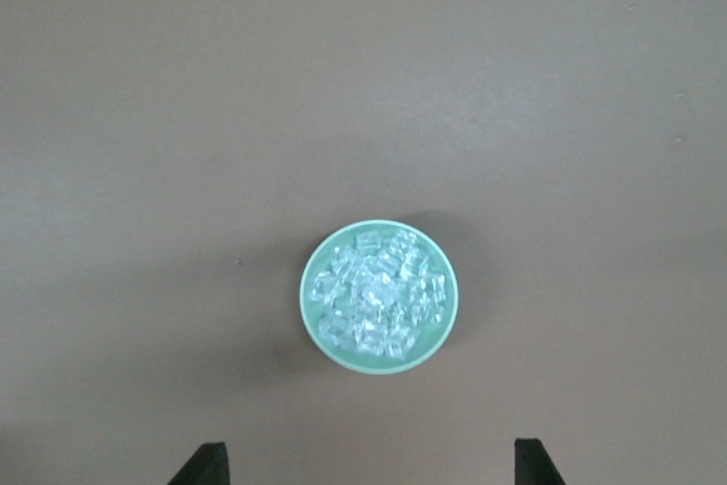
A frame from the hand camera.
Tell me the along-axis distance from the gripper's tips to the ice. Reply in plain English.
In the gripper's forward direction, the gap from the tips to the ice measures 267 mm.
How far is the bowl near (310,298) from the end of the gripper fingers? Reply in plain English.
Straight-line range from the fingertips to the bowl: 272 mm.
